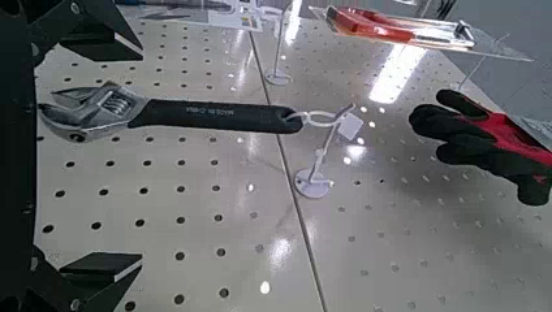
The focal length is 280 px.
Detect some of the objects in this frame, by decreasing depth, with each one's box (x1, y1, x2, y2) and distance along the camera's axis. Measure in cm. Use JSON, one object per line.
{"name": "white pegboard hook", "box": [264, 0, 293, 86], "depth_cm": 37.6}
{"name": "red utility knife", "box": [327, 6, 415, 43], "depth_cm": 32.3}
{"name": "white pegboard hook", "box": [294, 103, 355, 199], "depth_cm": 26.5}
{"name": "red black work glove", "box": [409, 90, 552, 205], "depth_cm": 22.8}
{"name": "black handled adjustable wrench", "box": [39, 82, 303, 143], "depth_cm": 14.8}

